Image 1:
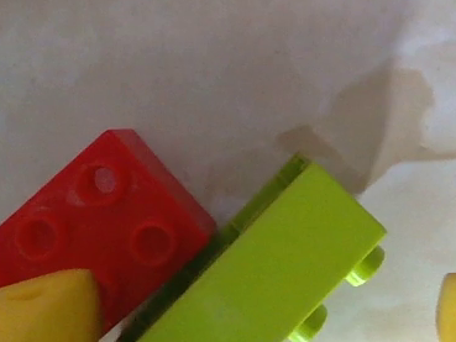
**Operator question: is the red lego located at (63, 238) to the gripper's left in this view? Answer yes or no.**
yes

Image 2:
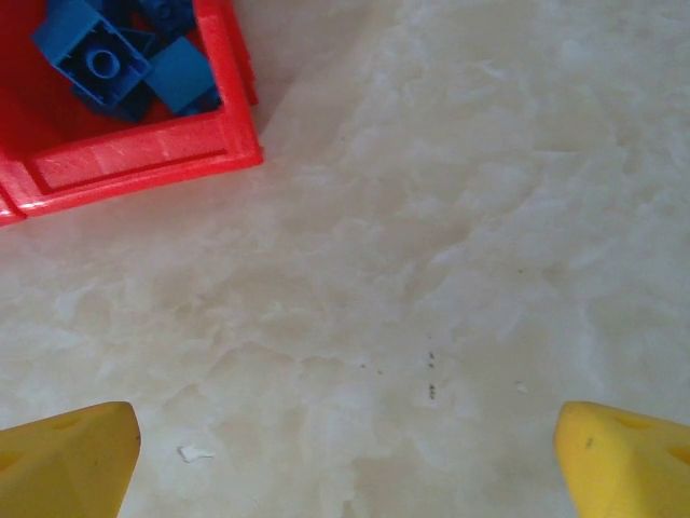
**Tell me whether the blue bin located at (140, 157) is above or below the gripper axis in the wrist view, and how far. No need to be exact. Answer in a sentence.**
Seen from the wrist camera, the blue bin located at (140, 157) sits off the gripper axis vertically, at 0.03 meters up.

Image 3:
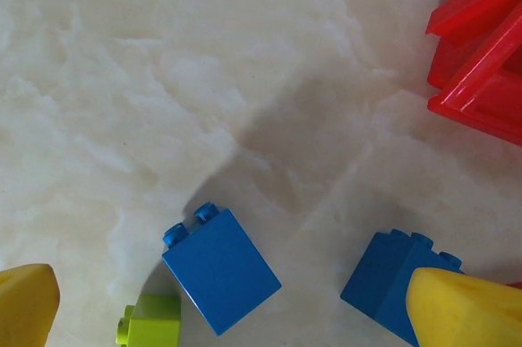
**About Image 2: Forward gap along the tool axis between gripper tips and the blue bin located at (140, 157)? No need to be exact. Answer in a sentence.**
Ignoring sideways offset, the blue bin located at (140, 157) is ahead of the fingertips along the gripper's axis by 0.13 meters.

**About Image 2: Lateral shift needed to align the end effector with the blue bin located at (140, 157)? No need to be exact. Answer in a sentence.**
The lateral shift required before the jaws line up with the blue bin located at (140, 157) is 0.10 meters left.

